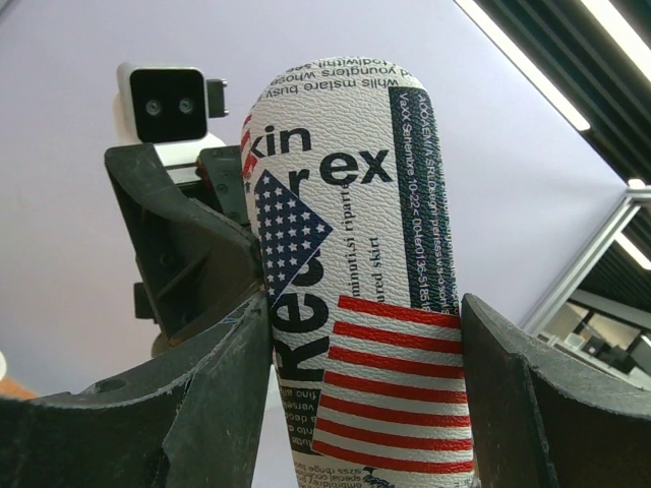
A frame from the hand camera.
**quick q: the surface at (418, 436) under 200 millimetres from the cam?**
Yes

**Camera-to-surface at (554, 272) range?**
836 millimetres

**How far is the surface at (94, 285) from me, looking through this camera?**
766 millimetres

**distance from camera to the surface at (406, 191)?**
137 millimetres

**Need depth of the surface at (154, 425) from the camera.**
64 millimetres

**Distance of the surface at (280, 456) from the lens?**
836 millimetres

